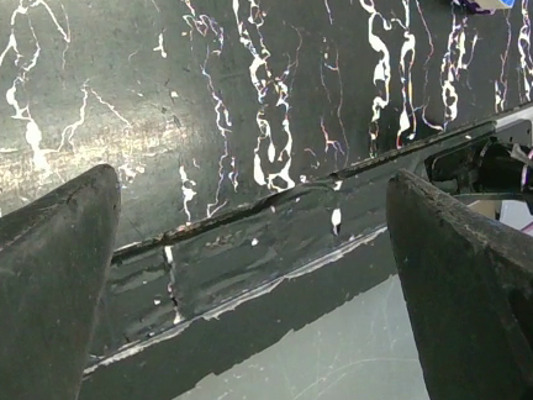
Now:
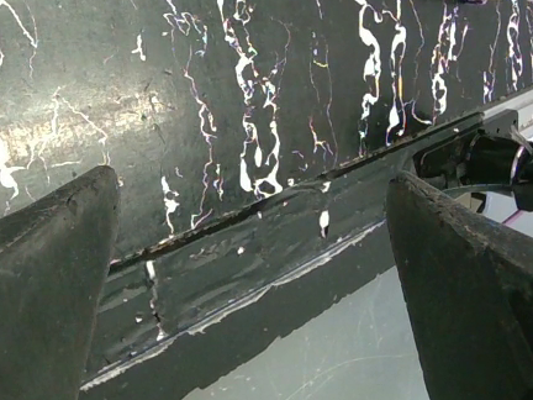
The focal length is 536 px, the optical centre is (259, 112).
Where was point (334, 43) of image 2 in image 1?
[344, 48]
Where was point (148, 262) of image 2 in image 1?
[167, 247]
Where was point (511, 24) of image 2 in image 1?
[522, 35]
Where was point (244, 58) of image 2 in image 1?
[258, 59]
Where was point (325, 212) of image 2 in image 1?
[336, 210]
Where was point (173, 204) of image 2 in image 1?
[190, 192]
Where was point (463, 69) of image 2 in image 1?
[473, 78]
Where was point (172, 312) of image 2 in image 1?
[188, 297]
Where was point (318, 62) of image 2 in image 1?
[329, 65]
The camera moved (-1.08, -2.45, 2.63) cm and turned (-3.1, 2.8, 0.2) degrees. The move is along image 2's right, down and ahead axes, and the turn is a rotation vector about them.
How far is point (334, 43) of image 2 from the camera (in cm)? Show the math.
In image 1: (344, 48)
Lens distortion: small
Without the rotation = (344, 48) rotated by (3.1, -2.8, -0.2) degrees = (318, 19)
Parallax in y = 19 - 43 = -24 px
Pixels from centre = 19 - 112 = -93 px
Depth = (focal length * move down - pixels from centre * move ahead) / parallax = (536 * (-2.45) - (-93) * 2.63) / (-24) = (-1313.2 - (-244.59)) / (-24) = -1068.61 / (-24) = 44.5 cm
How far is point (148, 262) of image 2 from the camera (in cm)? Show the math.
In image 1: (167, 247)
Lens distortion: small
Without the rotation = (167, 247) rotated by (3.1, -2.8, -0.2) degrees = (141, 218)
Parallax in y = 218 - 262 = -44 px
Pixels from centre = 218 - 112 = 106 px
Depth = (focal length * move down - pixels from centre * move ahead) / parallax = (536 * (-2.45) - 106 * 2.63) / (-44) = (-1313.2 - 278.78) / (-44) = -1591.98 / (-44) = 36.2 cm
